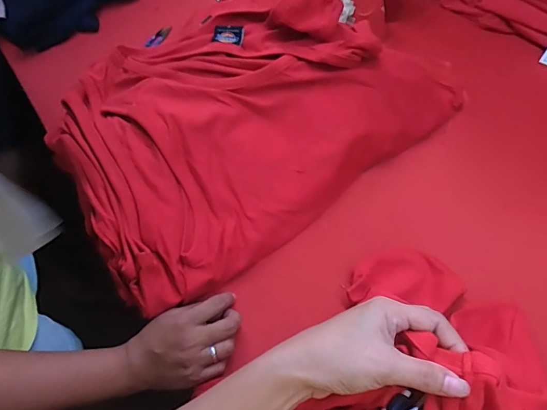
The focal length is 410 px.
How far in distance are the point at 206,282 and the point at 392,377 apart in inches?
9.69

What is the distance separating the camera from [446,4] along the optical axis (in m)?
0.731

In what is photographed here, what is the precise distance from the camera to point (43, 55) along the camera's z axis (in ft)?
2.571

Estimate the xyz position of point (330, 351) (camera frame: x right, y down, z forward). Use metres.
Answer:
(0.039, 0.099, 0.281)

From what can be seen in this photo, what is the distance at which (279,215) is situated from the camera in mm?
504

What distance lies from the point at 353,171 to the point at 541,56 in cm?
37.7

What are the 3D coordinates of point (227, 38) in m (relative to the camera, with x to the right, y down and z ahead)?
(-0.060, -0.218, 0.543)

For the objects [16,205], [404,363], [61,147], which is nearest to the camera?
[404,363]

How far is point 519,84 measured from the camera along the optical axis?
63.0 centimetres

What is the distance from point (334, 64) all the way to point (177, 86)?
7.71 inches

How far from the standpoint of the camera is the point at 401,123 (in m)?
0.553

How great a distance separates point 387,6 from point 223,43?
33.0 cm

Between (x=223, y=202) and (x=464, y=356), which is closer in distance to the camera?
(x=464, y=356)

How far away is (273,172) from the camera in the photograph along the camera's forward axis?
50.8cm

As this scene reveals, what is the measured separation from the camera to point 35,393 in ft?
1.231

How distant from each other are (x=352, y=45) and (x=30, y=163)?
893mm

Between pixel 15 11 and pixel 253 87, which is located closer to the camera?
pixel 253 87

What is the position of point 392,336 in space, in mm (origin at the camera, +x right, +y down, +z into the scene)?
(85, 94, 296)

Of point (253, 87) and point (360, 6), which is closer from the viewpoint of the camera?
point (253, 87)

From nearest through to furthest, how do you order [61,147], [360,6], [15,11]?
[61,147] < [360,6] < [15,11]

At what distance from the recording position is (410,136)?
22.25 inches

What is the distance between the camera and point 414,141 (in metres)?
0.571

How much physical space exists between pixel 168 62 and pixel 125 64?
59 millimetres
